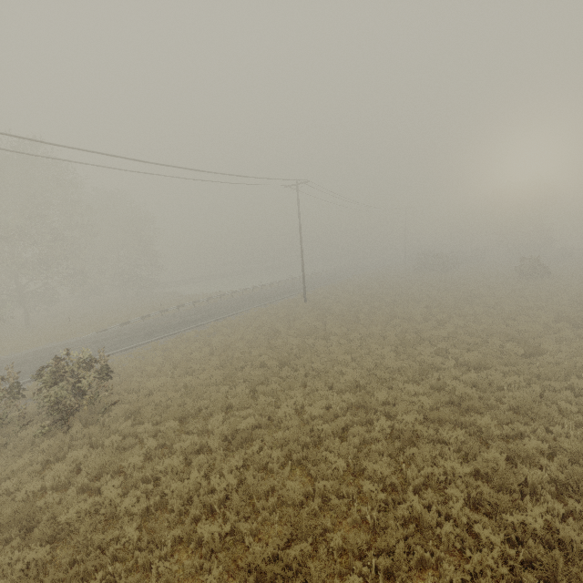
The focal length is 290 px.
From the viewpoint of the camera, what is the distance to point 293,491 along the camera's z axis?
712 cm

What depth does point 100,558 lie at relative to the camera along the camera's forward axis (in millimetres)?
5805

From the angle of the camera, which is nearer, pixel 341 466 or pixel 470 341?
pixel 341 466

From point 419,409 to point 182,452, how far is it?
7.83 m

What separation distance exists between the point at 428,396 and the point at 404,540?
586cm

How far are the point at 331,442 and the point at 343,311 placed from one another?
15950 mm

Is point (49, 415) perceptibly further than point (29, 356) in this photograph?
No

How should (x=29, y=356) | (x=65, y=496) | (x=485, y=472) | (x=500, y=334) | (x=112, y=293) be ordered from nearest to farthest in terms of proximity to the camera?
(x=485, y=472) → (x=65, y=496) → (x=500, y=334) → (x=29, y=356) → (x=112, y=293)

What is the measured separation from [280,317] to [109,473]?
53.3 ft

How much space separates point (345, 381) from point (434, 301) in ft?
51.7

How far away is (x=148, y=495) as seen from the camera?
7.22 metres

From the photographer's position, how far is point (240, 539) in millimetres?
6074

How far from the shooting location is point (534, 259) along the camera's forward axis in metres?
31.4

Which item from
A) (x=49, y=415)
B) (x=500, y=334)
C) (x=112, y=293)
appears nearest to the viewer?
(x=49, y=415)

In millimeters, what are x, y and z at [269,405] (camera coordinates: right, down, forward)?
(-837, 4286, 10930)

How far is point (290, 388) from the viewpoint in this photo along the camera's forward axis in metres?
12.6

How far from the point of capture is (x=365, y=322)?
20.5 metres

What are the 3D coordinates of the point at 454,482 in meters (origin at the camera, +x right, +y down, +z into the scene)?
(3.94, 4.62, 7.06)

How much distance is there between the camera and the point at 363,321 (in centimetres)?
2038

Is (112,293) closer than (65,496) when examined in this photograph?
No

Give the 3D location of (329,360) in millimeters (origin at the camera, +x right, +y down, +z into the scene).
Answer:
(1933, 3517, 14906)

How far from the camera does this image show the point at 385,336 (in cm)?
1794
